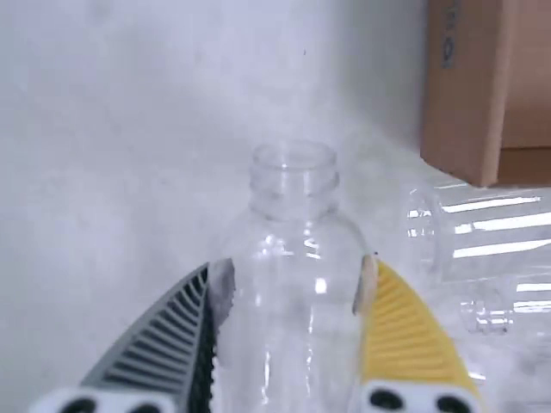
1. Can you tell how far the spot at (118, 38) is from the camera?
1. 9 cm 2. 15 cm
2. 15 cm
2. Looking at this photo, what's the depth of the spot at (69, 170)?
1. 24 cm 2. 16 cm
2. 16 cm
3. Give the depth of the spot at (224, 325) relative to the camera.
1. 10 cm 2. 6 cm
1. 10 cm
